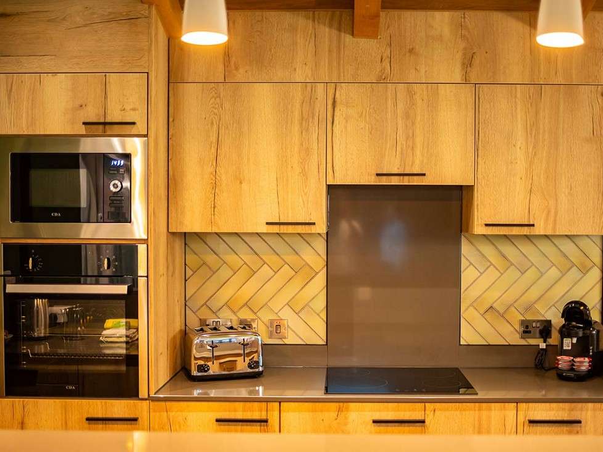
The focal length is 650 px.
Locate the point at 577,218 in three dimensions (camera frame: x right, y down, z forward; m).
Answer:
(1.21, -0.03, 2.77)

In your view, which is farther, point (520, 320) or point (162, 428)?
point (520, 320)

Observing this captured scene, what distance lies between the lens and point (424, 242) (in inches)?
125

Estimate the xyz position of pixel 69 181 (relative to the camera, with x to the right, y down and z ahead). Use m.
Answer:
(-0.95, -0.18, 2.71)

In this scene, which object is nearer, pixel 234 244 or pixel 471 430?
pixel 471 430

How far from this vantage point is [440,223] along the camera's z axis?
10.4 ft

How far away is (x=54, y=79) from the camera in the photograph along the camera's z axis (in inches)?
105

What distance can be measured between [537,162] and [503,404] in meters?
1.04

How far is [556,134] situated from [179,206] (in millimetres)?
1683

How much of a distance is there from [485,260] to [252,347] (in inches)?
47.9

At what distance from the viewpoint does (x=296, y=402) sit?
264 centimetres

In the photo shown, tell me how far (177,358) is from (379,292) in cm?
102

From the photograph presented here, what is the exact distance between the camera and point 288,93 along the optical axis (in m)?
2.84

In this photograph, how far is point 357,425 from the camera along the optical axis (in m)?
2.62

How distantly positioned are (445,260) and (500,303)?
35cm

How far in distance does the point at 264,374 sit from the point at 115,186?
1102 millimetres

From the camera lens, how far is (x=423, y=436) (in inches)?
46.4

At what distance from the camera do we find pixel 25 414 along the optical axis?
2690mm

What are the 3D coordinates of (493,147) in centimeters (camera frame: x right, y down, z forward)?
(84, -34, 279)

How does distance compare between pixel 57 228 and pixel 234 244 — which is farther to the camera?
pixel 234 244

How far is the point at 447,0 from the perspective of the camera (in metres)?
2.75
